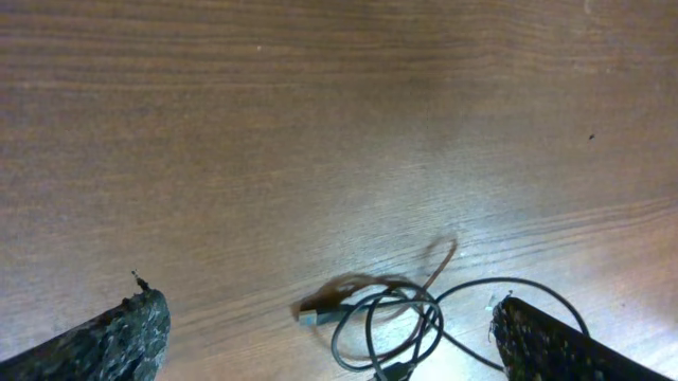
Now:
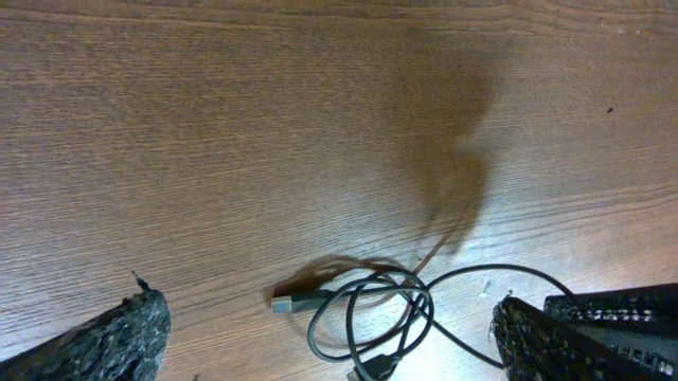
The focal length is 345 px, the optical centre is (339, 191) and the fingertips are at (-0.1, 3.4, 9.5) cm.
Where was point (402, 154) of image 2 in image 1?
[408, 183]
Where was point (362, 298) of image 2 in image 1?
[378, 312]
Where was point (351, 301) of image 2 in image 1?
[368, 314]
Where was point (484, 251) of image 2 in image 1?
[487, 267]
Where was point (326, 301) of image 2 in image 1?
[347, 314]
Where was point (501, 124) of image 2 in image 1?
[494, 153]
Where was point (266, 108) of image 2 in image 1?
[294, 149]
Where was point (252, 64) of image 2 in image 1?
[283, 114]
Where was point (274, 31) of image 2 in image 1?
[300, 87]
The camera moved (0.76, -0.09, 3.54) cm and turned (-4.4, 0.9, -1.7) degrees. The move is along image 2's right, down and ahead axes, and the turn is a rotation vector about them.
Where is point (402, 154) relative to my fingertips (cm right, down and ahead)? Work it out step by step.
In image 1: (408, 183)
Lens distortion: small
Without the rotation = (408, 183) rotated by (4.4, -0.9, 1.7) degrees = (403, 158)
Parallax in y = 158 − 154 = 4 px, too small to triangulate
Estimated depth ≈ 22.4 cm
Right of the camera = (x − centre x) × depth / focal length = (402 − 339) × 22.4 / 345 = 4.1 cm
Down from the camera = (y − centre y) × depth / focal length = (154 − 191) × 22.4 / 345 = -2.4 cm
Offset = (right, down, depth) − fingertips = (4.1, -2.4, 22.4) − (-0.1, 3.4, 9.5) = (4.2, -5.8, 12.9) cm
Between the fingers? no
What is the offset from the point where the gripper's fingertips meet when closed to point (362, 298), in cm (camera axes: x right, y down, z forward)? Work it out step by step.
In image 1: (378, 312)
Lens distortion: small
Without the rotation = (378, 312) rotated by (4.4, -0.9, 1.7) degrees = (369, 284)
Parallax in y = 284 − 298 = -14 px
Pixels from centre = 284 − 191 = 93 px
Depth = (focal length × move down − pixels from centre × move ahead) / parallax = (345 × (-0.09) − 93 × 3.54) / (-14) = (-31.05 − 329.22) / (-14) = -360.27 / (-14) = 25.7 cm
Right of the camera = (x − centre x) × depth / focal length = (362 − 339) × 25.7 / 345 = 1.7 cm
Down from the camera = (y − centre y) × depth / focal length = (298 − 191) × 25.7 / 345 = 8.0 cm
Offset = (right, down, depth) − fingertips = (1.7, 8.0, 25.7) − (-0.1, 3.4, 9.5) = (1.8, 4.6, 16.2) cm
Between the fingers? no
